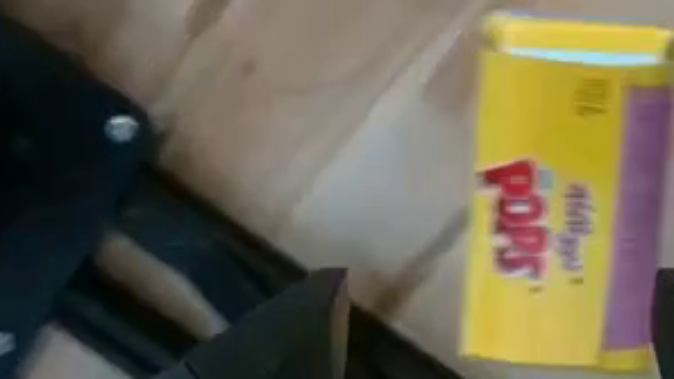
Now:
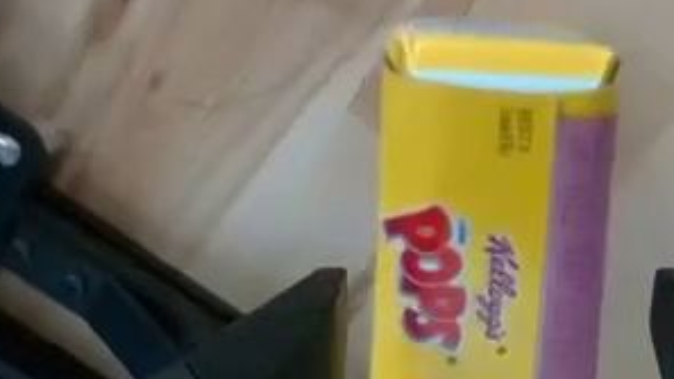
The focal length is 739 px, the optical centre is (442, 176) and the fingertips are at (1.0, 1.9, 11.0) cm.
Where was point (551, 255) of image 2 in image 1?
[620, 201]
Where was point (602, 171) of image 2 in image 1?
[664, 132]
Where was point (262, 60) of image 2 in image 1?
[345, 50]
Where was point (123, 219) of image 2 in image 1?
[219, 193]
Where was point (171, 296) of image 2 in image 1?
[262, 261]
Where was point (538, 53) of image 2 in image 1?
[611, 34]
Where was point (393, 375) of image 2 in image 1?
[485, 302]
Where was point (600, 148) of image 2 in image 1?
[662, 112]
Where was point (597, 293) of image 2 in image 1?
[657, 237]
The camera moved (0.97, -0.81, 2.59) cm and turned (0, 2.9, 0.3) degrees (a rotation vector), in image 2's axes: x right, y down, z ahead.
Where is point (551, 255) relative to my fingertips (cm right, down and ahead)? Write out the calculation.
In image 1: (620, 201)
Lens distortion: small
With the camera's turn undone = (620, 201) rotated by (0, -2.9, -0.3) degrees = (581, 200)
Parallax in y = 200 - 255 = -55 px
Pixels from centre = 200 - 176 = 24 px
Depth = (focal length * move down - pixels from centre * move ahead) / parallax = (739 * (-0.81) - 24 * 2.59) / (-55) = (-598.59 - 62.16) / (-55) = -660.75 / (-55) = 12.0 cm
Right of the camera = (x - centre x) * depth / focal length = (551 - 442) * 12.0 / 739 = 1.8 cm
Down from the camera = (y - centre y) * depth / focal length = (255 - 176) * 12.0 / 739 = 1.3 cm
Offset = (right, down, depth) - fingertips = (1.8, 1.3, 12.0) - (1.0, 1.9, 11.0) = (0.8, -0.6, 1.0) cm
Between the fingers? maybe
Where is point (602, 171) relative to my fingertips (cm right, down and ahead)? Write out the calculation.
In image 1: (664, 132)
Lens distortion: small
With the camera's turn undone = (664, 132) rotated by (0, -2.9, -0.3) degrees = (624, 132)
Parallax in y = 132 - 171 = -39 px
Pixels from centre = 132 - 176 = -44 px
Depth = (focal length * move down - pixels from centre * move ahead) / parallax = (739 * (-0.81) - (-44) * 2.59) / (-39) = (-598.59 - (-113.96)) / (-39) = -484.63 / (-39) = 12.4 cm
Right of the camera = (x - centre x) * depth / focal length = (602 - 442) * 12.4 / 739 = 2.7 cm
Down from the camera = (y - centre y) * depth / focal length = (171 - 176) * 12.4 / 739 = -0.1 cm
Offset = (right, down, depth) - fingertips = (2.7, -0.1, 12.4) - (1.0, 1.9, 11.0) = (1.7, -2.0, 1.4) cm
Between the fingers? no
